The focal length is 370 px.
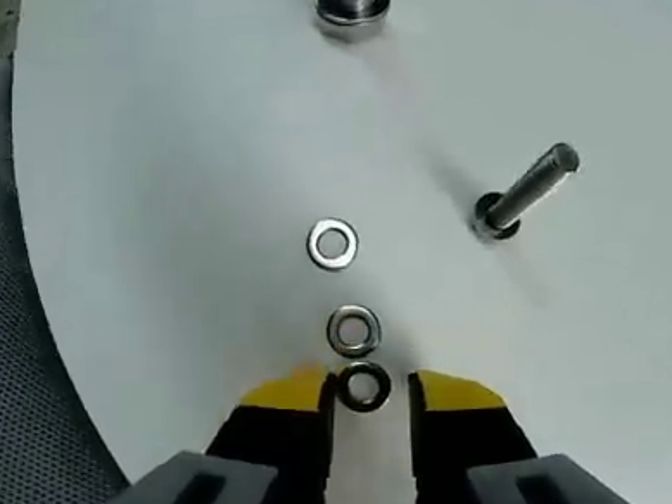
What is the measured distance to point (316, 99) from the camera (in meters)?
0.150

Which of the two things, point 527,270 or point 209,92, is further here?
point 209,92

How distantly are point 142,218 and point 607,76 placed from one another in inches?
9.94

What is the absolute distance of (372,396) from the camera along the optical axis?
12.6cm

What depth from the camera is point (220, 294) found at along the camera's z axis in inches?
5.38

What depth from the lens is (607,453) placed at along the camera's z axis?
111 mm

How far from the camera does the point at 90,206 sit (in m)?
0.149

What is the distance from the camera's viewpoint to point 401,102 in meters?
0.147

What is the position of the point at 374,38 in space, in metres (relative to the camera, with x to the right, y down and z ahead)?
(0.018, -0.104, 0.156)

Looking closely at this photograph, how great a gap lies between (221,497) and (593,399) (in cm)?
14.5

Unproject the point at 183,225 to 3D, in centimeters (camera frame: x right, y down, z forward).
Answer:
(-6.4, -1.0, 14.3)

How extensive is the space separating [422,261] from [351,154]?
0.169 ft

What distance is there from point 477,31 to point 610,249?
0.128m

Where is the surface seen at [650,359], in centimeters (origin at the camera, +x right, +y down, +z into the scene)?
(14.4, 5.6, 11.7)

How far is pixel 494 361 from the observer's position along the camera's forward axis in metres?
0.125

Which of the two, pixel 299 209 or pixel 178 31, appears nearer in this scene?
pixel 299 209

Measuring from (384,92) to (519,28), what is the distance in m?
0.094

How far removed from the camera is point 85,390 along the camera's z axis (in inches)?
5.18

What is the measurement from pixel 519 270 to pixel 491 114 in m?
0.070

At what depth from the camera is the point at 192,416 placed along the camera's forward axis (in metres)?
0.128
